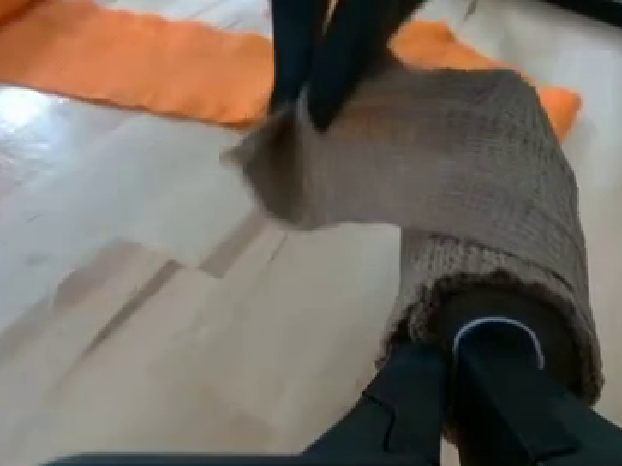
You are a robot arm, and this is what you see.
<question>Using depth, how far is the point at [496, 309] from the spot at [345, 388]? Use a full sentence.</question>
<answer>The 3D distance between the point at [496, 309] and the spot at [345, 388] comes to 3.7 inches.</answer>
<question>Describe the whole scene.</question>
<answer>Dark gripper fingers are handling a greyish-brown knitted fabric item above a pale, shiny wood-look surface. One set reaches in from the bottom near its round dark opening, and another pinches a loose part of the fabric from above. A strip of bright orange cloth lies behind it.</answer>
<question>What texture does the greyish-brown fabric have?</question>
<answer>A ribbed, knitted texture.</answer>
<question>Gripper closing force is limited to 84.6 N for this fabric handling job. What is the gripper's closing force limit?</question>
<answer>84.6 N</answer>
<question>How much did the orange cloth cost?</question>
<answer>Can't tell from the photo.</answer>
